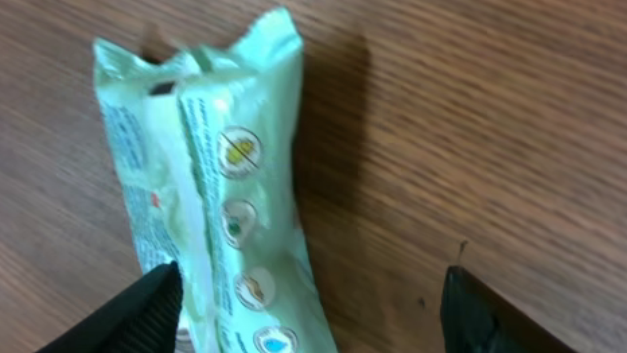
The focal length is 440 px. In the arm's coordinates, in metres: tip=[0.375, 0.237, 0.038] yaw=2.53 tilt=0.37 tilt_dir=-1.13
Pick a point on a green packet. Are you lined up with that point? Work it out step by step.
Green packet: pixel (199, 111)
Spot straight below the gripper: (360, 199)
Offset right in the image ≈ -0.034 m
Offset up in the image ≈ 0.034 m
Image right, in the arm's axes = (cos(yaw), sin(yaw)) = (cos(2.53), sin(2.53)) = (-0.819, 0.574)
Image up, in the arm's axes = (-sin(yaw), cos(yaw)) = (-0.574, -0.819)
Move = offset right × image right + offset up × image up = -0.034 × (-0.819, 0.574) + 0.034 × (-0.574, -0.819) = (0.008, -0.047) m
Target = tip + move = (0.375, 0.237) + (0.008, -0.047) = (0.383, 0.190) m
Distance to move = √(0.008² + (-0.047)²) = 0.048 m
Lined up (within 0.02 m)? 0.048 ≥ 0.02, so no
